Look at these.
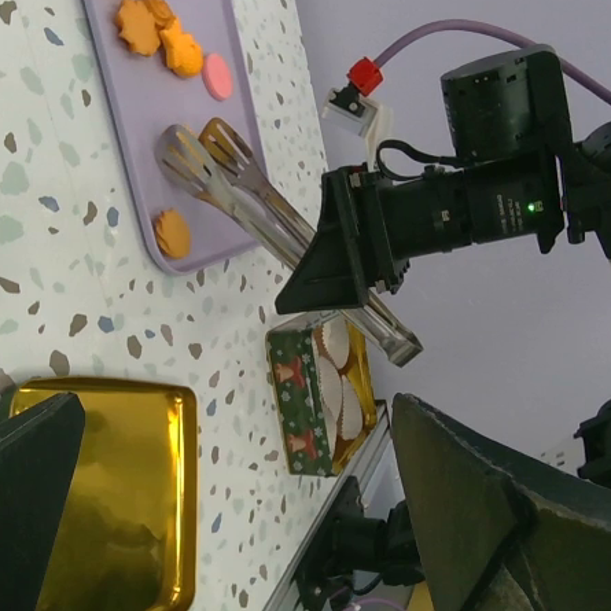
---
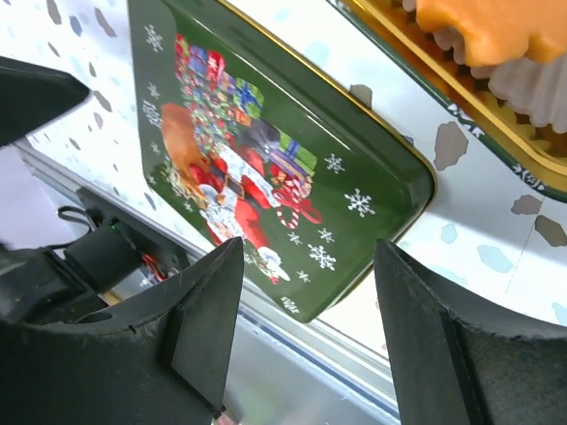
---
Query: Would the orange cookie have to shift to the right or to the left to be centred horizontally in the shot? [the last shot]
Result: Left.
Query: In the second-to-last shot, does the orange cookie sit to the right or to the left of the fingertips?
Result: Left.
